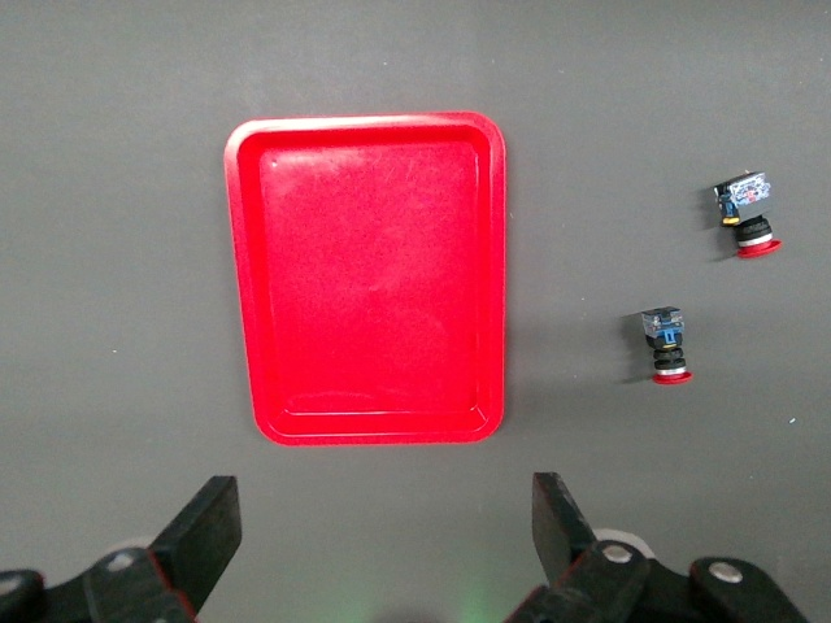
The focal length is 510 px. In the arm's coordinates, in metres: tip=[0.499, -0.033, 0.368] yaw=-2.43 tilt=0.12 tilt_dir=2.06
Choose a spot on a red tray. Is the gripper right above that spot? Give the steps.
Red tray: pixel (366, 278)
Going straight down, the gripper lands at: (419, 303)
Offset right in the picture ~ -0.054 m
Offset up in the picture ~ 0.028 m
Picture right, in the arm's axes = (cos(yaw), sin(yaw)) = (cos(-2.43), sin(-2.43)) = (-0.757, -0.653)
Picture up, in the arm's axes = (-sin(yaw), cos(yaw)) = (0.653, -0.757)
Move = offset right * picture right + offset up * picture up = -0.054 * (-0.757, -0.653) + 0.028 * (0.653, -0.757) = (0.059, 0.014) m
Target = tip + move = (0.499, -0.033) + (0.059, 0.014) = (0.558, -0.019) m
Length of the move = sqrt(0.059**2 + 0.014**2) = 0.061 m
Lined up (within 0.02 m)? 0.061 >= 0.02, so no
